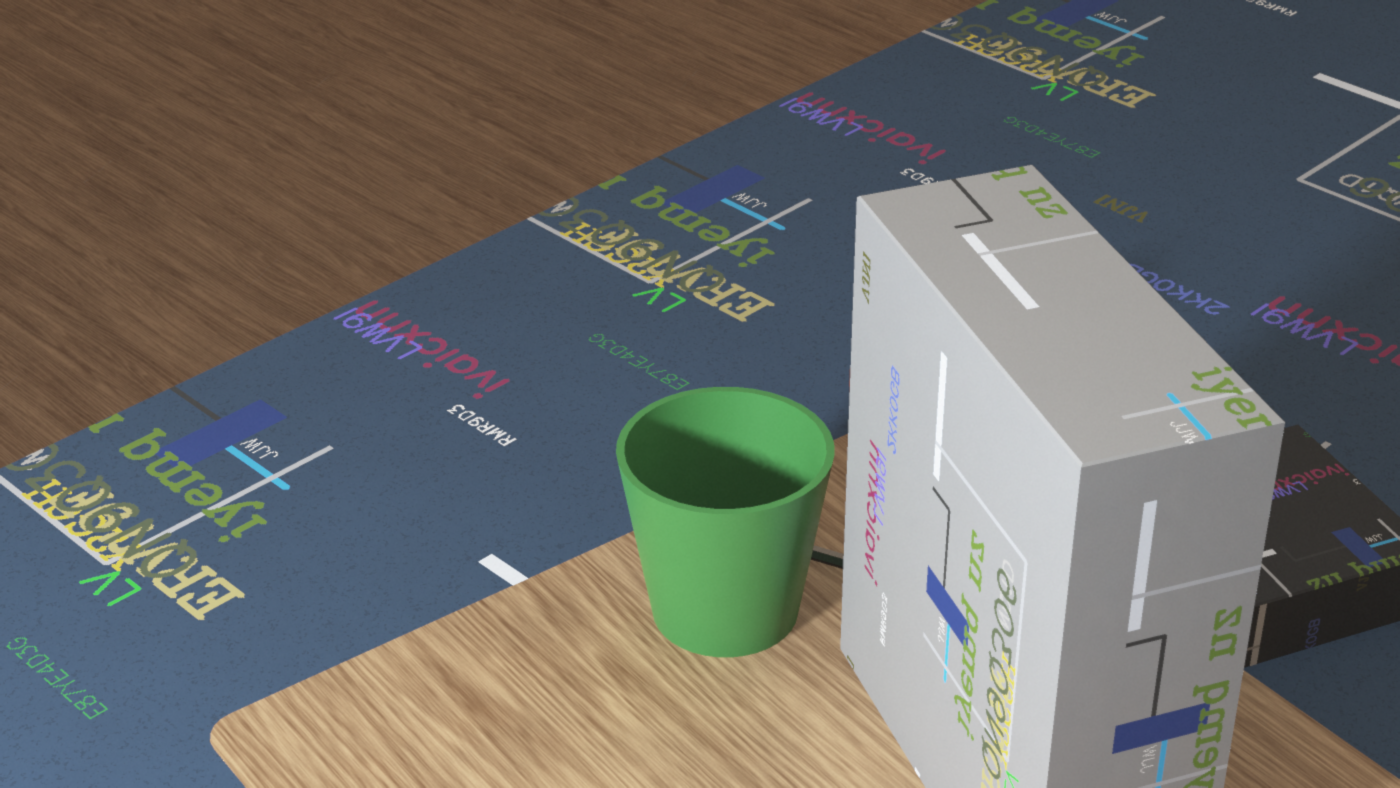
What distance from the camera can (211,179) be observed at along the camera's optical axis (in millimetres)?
2560

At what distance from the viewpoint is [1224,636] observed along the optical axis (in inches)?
26.77

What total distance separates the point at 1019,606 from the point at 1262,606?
7.24 inches

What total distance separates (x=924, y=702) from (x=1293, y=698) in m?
0.150

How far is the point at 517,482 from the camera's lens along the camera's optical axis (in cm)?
94.5

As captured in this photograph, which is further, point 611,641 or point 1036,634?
point 611,641

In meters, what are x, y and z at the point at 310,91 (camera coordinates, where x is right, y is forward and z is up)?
(-0.466, 2.738, 0.362)

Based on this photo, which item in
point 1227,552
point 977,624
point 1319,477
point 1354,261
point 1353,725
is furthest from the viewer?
point 1354,261

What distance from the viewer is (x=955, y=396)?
69.9 cm

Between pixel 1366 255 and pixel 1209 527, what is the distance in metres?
0.482

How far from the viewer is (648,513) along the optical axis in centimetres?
81.6

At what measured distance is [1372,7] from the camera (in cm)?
132.0

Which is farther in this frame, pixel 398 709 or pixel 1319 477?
pixel 1319 477

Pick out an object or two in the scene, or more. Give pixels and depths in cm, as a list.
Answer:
- box (1043, 499): 65.1 cm

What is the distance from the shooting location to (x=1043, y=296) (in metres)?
0.694

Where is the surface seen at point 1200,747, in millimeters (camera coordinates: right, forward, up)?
(154, 704, -109)

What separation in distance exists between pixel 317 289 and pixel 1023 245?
1.720m

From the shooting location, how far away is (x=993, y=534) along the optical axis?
691 millimetres
